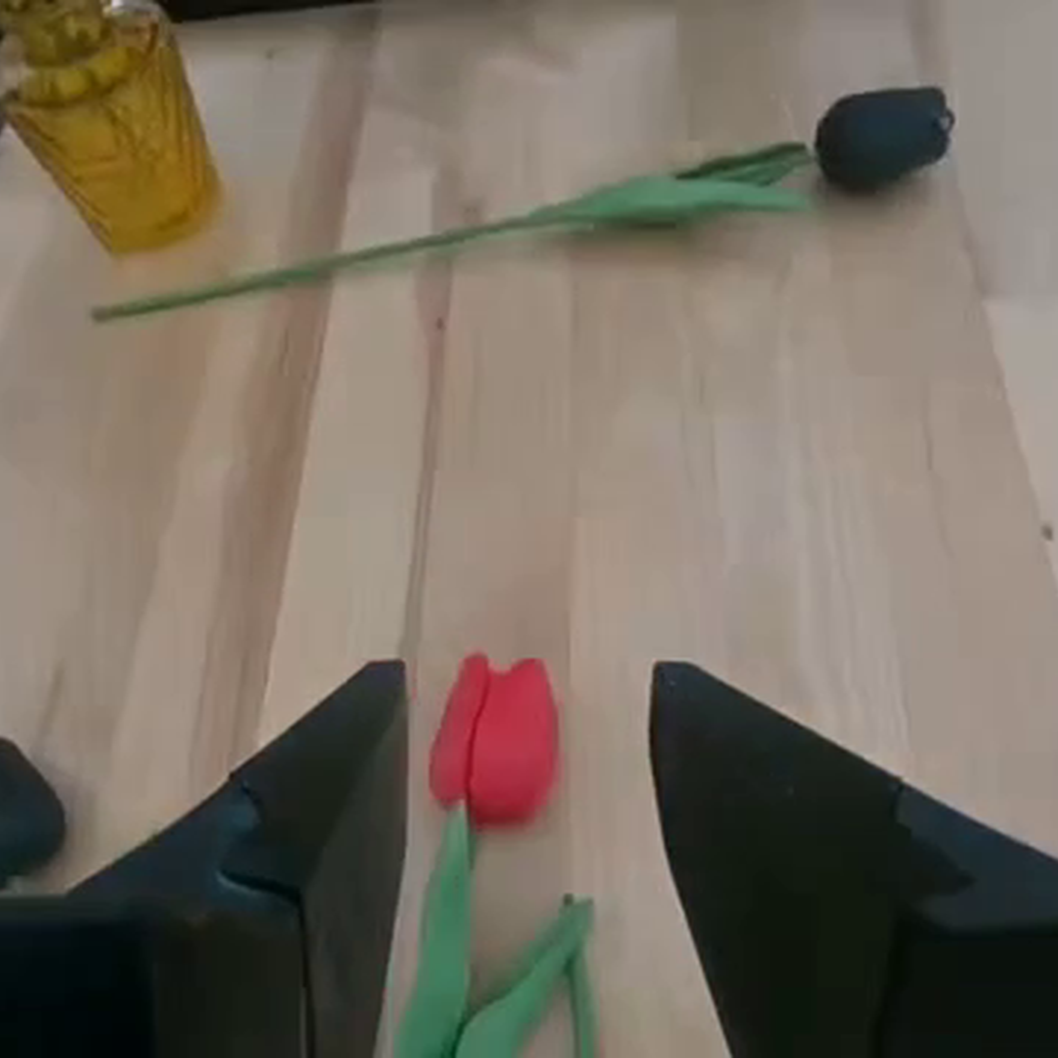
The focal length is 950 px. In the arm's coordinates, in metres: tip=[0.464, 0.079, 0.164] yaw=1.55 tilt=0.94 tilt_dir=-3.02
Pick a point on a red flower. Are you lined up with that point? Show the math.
Red flower: pixel (495, 739)
Spot straight below the gripper: (607, 940)
Offset right in the picture ≈ -0.024 m
Offset up in the picture ≈ 0.046 m
Picture right, in the arm's axes = (cos(yaw), sin(yaw)) = (cos(1.55), sin(1.55)) = (0.021, 1.000)
Picture up, in the arm's axes = (-sin(yaw), cos(yaw)) = (-1.000, 0.021)
Move = offset right × picture right + offset up × picture up = -0.024 × (0.021, 1.000) + 0.046 × (-1.000, 0.021) = (-0.047, -0.023) m
Goal = tip + move = (0.464, 0.079) + (-0.047, -0.023) = (0.417, 0.056) m
Distance to move = √((-0.047)² + (-0.023)²) = 0.052 m
Lined up (within 0.02 m)? 0.052 ≥ 0.02, so no
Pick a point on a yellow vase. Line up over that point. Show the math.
Yellow vase: pixel (92, 89)
Spot straight below the gripper: (607, 940)
Offset right in the picture ≈ -0.159 m
Offset up in the picture ≈ 0.281 m
Picture right, in the arm's axes = (cos(yaw), sin(yaw)) = (cos(1.55), sin(1.55)) = (0.021, 1.000)
Picture up, in the arm's axes = (-sin(yaw), cos(yaw)) = (-1.000, 0.021)
Move = offset right × picture right + offset up × picture up = -0.159 × (0.021, 1.000) + 0.281 × (-1.000, 0.021) = (-0.284, -0.153) m
Goal = tip + move = (0.464, 0.079) + (-0.284, -0.153) = (0.180, -0.074) m
Distance to move = √((-0.284)² + (-0.153)²) = 0.323 m
Lined up before moving (within 0.02 m)? 0.323 ≥ 0.02, so no
